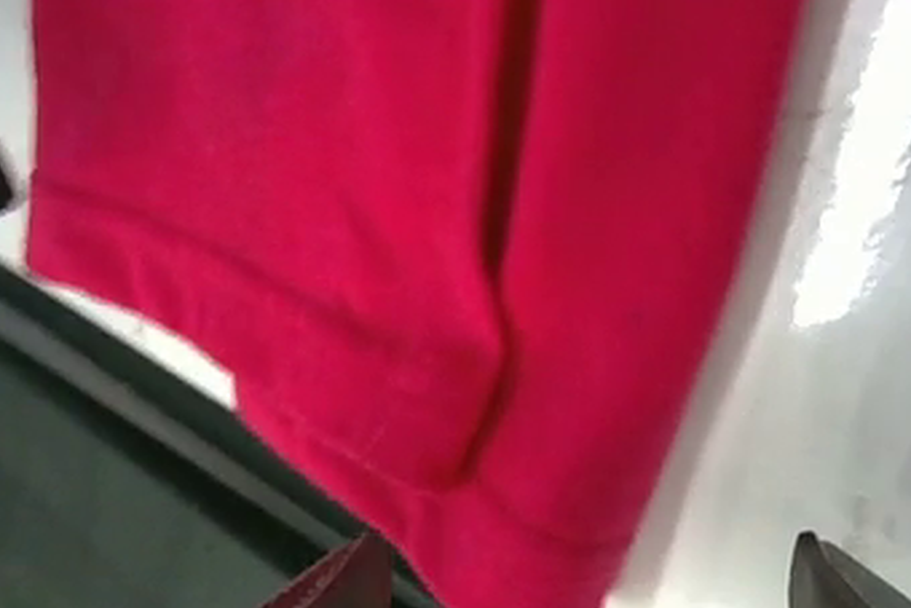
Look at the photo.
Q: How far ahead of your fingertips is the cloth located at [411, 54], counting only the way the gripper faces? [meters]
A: 0.081m
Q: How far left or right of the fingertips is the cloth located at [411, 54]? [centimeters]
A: 3.0cm left
